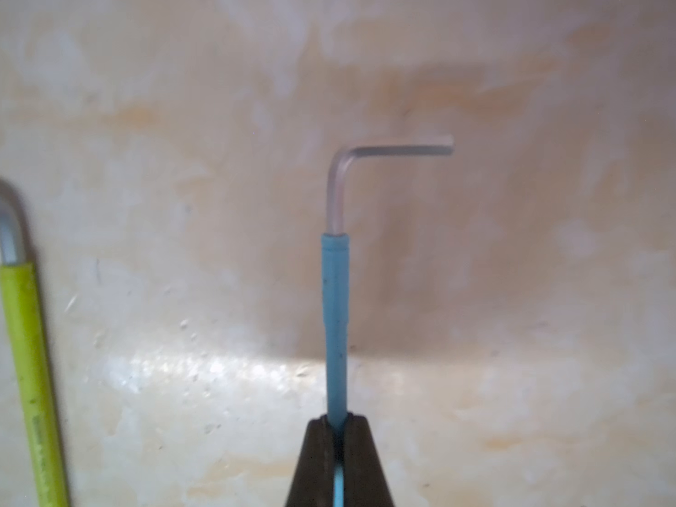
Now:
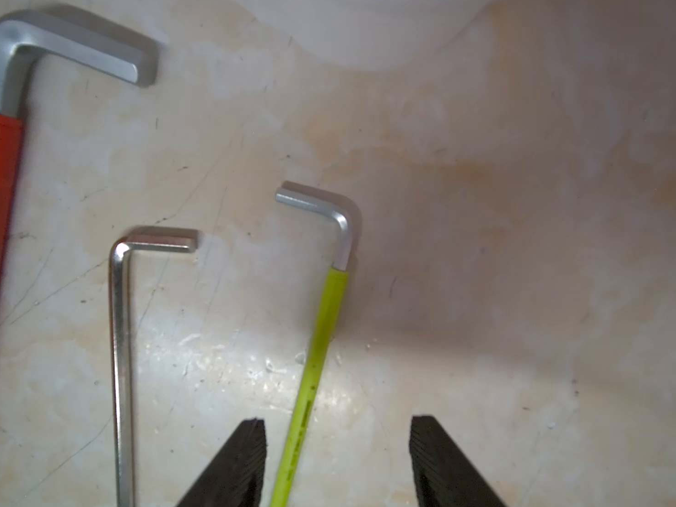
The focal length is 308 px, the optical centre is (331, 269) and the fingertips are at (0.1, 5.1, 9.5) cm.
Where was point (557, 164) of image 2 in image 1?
[240, 85]
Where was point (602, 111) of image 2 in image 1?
[275, 9]
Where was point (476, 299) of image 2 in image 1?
[200, 266]
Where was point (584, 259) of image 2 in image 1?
[313, 195]
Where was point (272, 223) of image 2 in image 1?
out of view
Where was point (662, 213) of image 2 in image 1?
[385, 122]
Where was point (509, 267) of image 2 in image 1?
[226, 222]
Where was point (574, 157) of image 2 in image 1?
[258, 72]
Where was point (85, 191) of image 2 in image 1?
out of view
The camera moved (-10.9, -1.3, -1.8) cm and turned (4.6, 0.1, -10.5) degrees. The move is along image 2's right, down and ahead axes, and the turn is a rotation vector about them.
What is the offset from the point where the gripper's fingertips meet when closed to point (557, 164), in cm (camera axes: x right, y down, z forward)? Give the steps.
Match in image 1: (240, 85)
Lens distortion: small
With the camera's turn undone = (240, 85) rotated by (-4.6, -0.1, 10.5) degrees = (275, 104)
Disparity in x = 275 - 557 = -282 px
Pixels from centre = 275 - 331 = -56 px
Depth = (focal length * move right - pixels from centre * move ahead) / disparity = (308 * (-10.9) - (-56) * (-1.8)) / (-282) = (-3357.2 - 100.8) / (-282) = -3458 / (-282) = 12.3 cm
Right of the camera ≈ 9.0 cm
Down from the camera ≈ -3.9 cm
Offset = (right, down, depth) - fingertips = (9.0, -3.9, 12.3) - (0.1, 5.1, 9.5) = (8.9, -9.0, 2.8) cm
Between the fingers? no
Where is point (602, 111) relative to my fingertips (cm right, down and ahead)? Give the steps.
Match in image 1: (275, 9)
Lens distortion: small
With the camera's turn undone = (275, 9) rotated by (-4.6, -0.1, 10.5) degrees = (321, 43)
Disparity in x = 321 - 602 = -281 px
Pixels from centre = 321 - 331 = -10 px
Depth = (focal length * move right - pixels from centre * move ahead) / disparity = (308 * (-10.9) - (-10) * (-1.8)) / (-281) = (-3357.2 - 18) / (-281) = -3375.2 / (-281) = 12.0 cm
Right of the camera ≈ 10.6 cm
Down from the camera ≈ -5.7 cm
Offset = (right, down, depth) - fingertips = (10.6, -5.7, 12.0) - (0.1, 5.1, 9.5) = (10.5, -10.8, 2.5) cm
Between the fingers? no
